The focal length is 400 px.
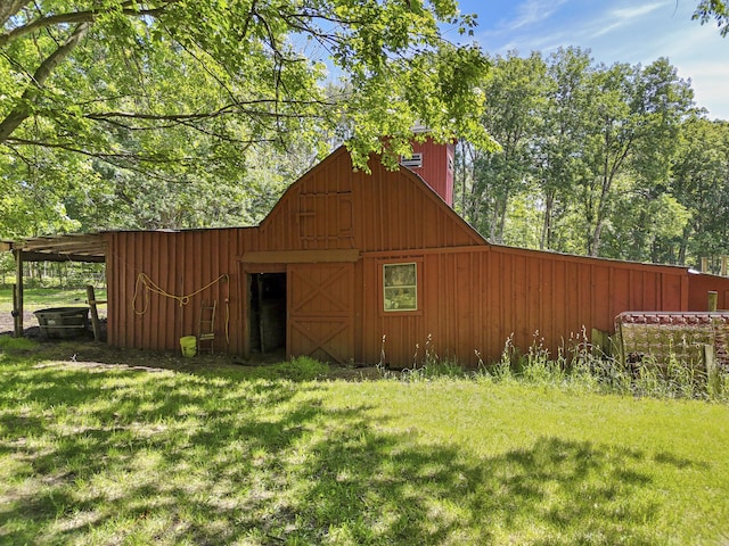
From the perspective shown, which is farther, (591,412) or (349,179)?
(349,179)

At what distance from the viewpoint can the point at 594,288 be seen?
23.9 feet

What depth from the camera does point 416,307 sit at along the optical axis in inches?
328

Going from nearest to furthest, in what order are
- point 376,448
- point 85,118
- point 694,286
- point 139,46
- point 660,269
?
point 376,448 → point 139,46 → point 85,118 → point 660,269 → point 694,286

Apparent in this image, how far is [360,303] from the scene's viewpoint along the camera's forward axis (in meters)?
8.64

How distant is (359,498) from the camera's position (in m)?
2.93

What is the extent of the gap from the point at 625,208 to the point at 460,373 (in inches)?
899

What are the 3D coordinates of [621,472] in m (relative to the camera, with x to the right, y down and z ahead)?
(2.10, 1.64, 3.28)

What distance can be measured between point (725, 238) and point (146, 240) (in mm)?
35222

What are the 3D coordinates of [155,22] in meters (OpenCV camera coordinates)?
(-2.48, -2.98, 4.76)

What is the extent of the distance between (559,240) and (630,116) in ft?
34.7

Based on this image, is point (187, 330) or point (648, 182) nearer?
point (187, 330)

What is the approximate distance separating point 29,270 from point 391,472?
1806 inches

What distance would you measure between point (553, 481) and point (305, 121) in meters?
6.53

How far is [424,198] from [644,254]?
83.5 feet

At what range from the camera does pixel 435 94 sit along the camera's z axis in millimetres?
5285

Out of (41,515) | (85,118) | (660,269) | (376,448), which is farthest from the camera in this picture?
(660,269)

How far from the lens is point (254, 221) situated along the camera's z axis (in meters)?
23.5

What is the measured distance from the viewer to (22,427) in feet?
14.1

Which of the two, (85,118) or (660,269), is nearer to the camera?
(85,118)

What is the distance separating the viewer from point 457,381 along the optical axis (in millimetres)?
6590

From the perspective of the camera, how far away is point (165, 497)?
2.93 meters

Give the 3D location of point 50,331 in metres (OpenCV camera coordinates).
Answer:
(-8.08, 1.51, 10.34)
